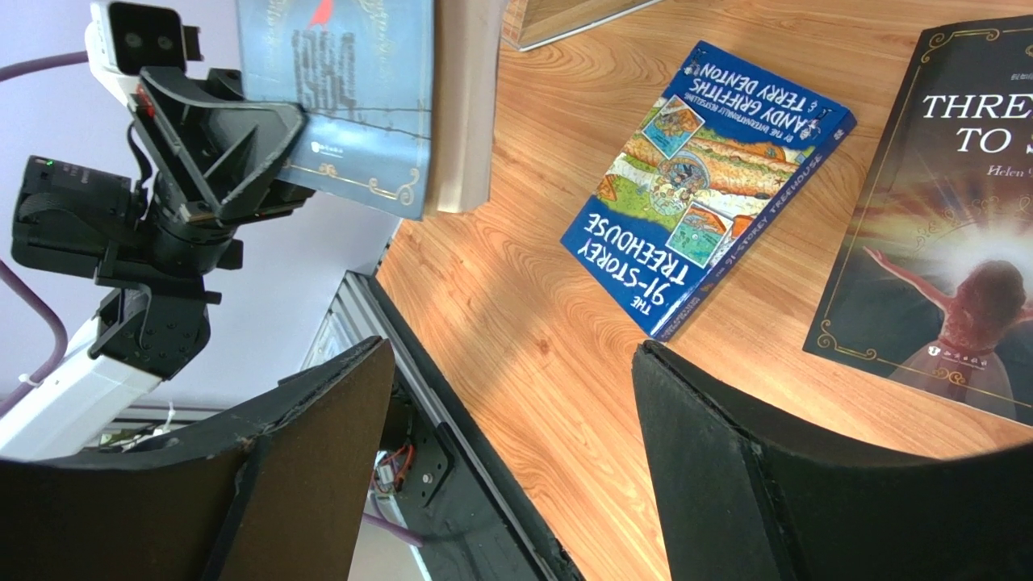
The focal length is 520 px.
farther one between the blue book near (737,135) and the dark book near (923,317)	blue book
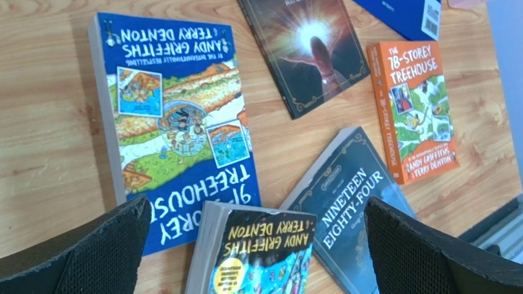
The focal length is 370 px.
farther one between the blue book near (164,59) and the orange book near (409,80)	orange book
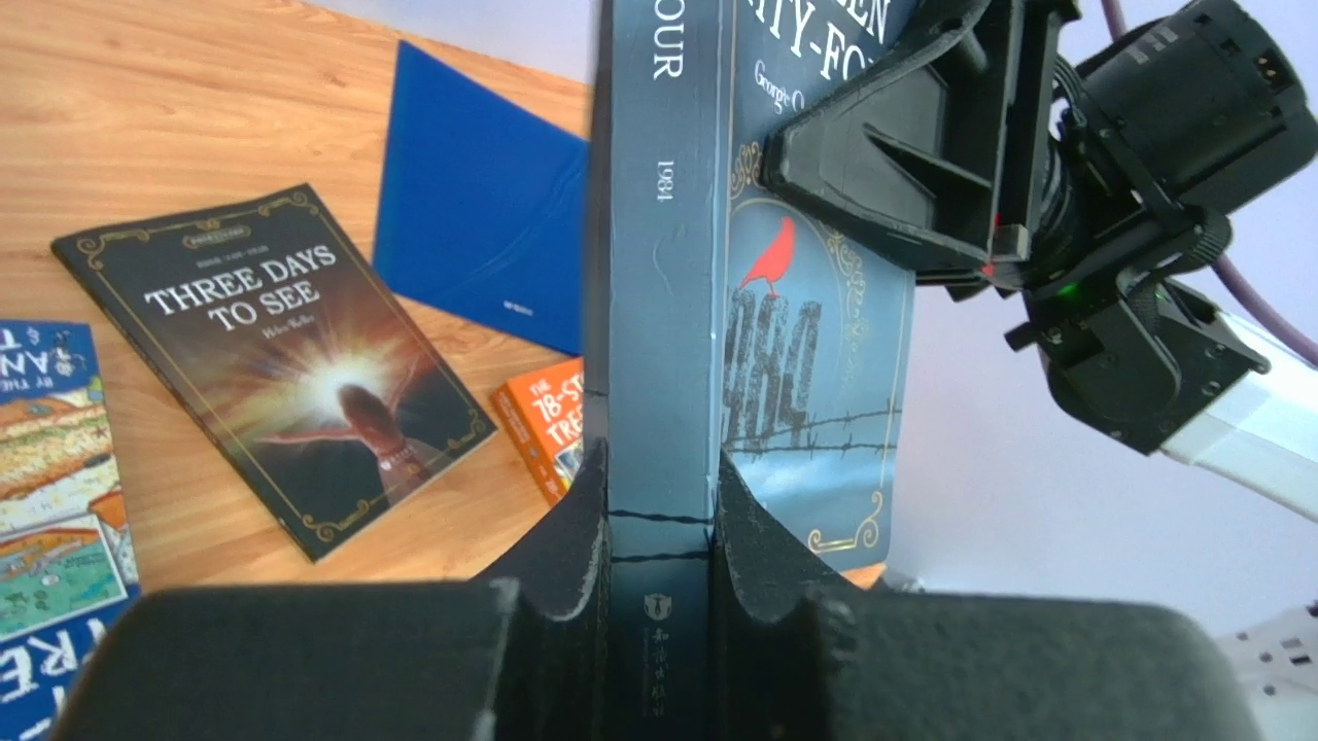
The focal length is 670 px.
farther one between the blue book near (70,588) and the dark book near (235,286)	dark book
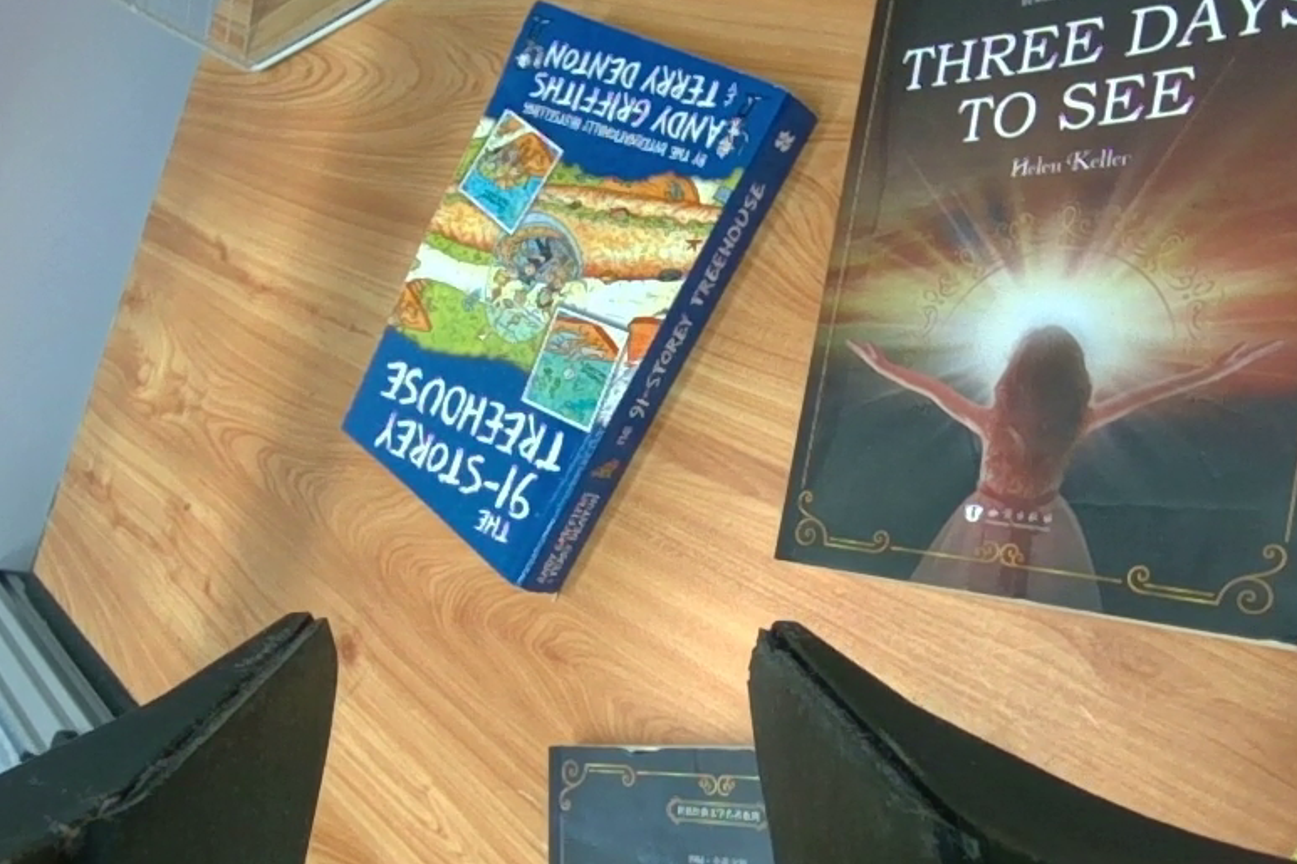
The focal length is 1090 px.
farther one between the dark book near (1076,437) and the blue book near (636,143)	blue book
